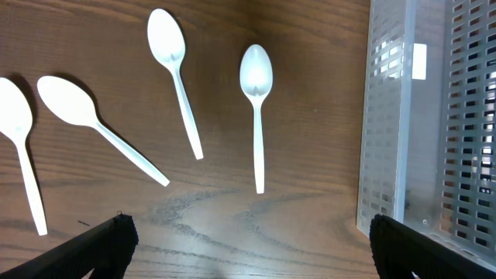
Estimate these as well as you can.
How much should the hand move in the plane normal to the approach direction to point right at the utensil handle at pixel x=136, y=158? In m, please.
It's 0.126 metres left and 0.070 metres down.
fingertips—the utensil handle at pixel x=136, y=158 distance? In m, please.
approx 0.225 metres
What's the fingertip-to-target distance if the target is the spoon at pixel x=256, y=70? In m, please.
Around 0.223 metres to the spoon at pixel x=256, y=70.
